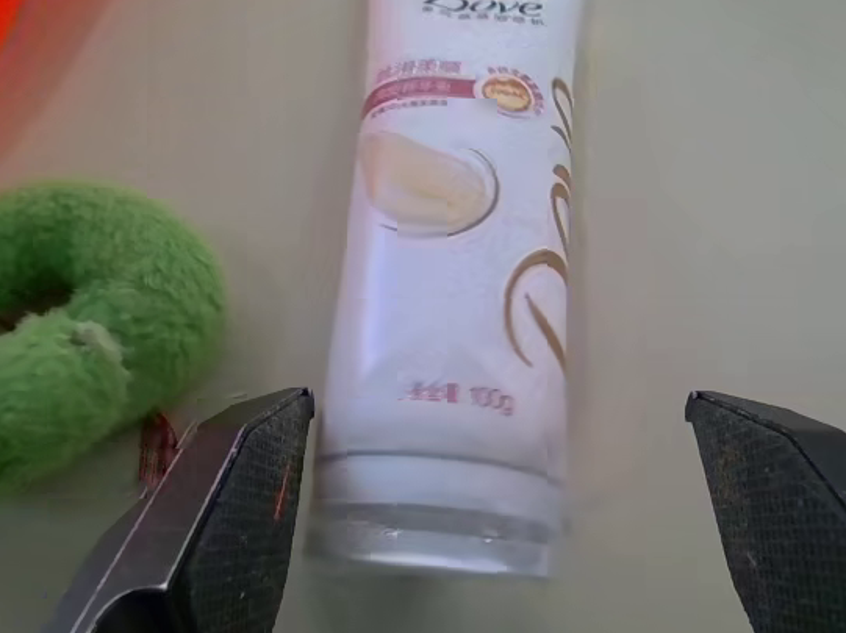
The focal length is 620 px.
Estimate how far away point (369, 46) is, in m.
0.146
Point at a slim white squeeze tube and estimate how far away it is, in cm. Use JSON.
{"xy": [441, 463], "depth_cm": 9.3}
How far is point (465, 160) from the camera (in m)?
0.123
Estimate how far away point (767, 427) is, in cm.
7.9
